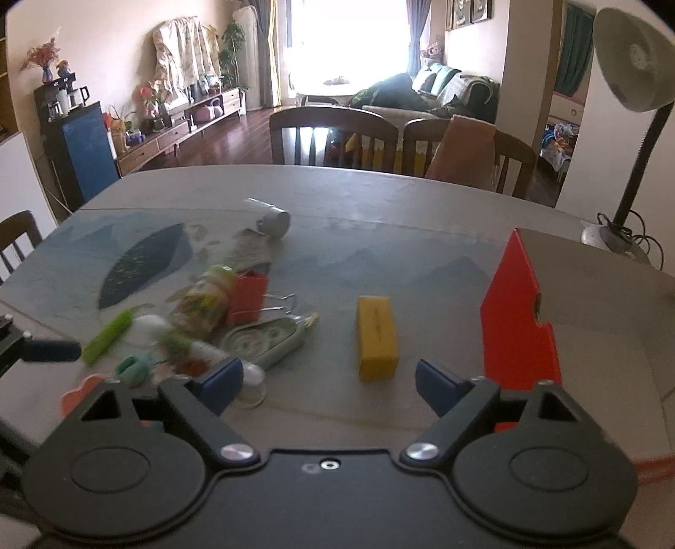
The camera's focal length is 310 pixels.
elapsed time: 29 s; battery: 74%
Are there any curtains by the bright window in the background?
Yes, there are.
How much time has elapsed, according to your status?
The elapsed time is 29 seconds.
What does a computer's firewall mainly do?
Filters network traffic to block unwanted connections.
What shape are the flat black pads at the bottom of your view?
The flat black pads are round.
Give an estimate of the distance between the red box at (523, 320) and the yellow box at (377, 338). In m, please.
My estimate is 0.117 meters.
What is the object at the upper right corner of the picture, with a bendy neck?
A desk lamp.
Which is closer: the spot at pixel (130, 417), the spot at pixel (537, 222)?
I'd say the spot at pixel (130, 417).
